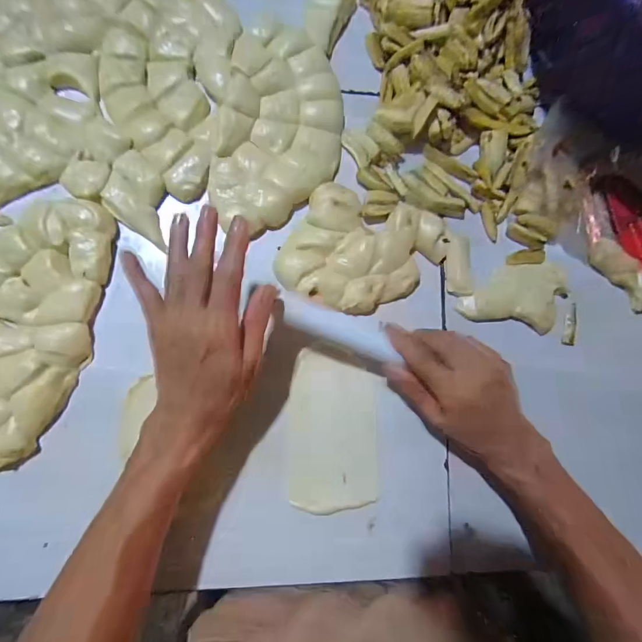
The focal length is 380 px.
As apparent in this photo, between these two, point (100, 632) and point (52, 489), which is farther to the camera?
point (52, 489)

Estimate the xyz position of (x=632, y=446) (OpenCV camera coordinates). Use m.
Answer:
(0.485, 0.196, 0.589)

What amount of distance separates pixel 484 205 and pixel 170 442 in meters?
0.374

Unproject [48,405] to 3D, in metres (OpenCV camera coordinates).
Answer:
(-0.240, 0.075, 0.333)

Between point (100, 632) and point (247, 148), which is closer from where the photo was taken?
point (100, 632)

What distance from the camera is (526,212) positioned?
0.404m

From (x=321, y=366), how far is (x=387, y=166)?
22.1 centimetres

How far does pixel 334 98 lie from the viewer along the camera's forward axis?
15.59 inches

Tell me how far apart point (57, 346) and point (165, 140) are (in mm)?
220

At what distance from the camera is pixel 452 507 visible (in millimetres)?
375

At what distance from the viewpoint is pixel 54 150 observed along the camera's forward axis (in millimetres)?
357

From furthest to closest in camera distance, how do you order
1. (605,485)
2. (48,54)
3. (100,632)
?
(605,485)
(48,54)
(100,632)

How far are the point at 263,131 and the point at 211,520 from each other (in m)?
0.407

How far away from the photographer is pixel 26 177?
1.162 feet

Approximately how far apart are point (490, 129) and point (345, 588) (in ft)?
1.578

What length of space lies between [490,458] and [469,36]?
1.364 feet

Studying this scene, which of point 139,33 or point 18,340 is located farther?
point 139,33

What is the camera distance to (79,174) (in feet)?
1.158

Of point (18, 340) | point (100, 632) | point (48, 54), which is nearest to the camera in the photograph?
point (100, 632)

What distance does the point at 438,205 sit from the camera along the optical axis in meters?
0.395

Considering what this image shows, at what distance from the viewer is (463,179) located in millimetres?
406

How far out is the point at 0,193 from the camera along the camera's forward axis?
13.90 inches

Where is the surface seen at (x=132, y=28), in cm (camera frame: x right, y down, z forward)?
(-19.1, -29.6, 38.3)
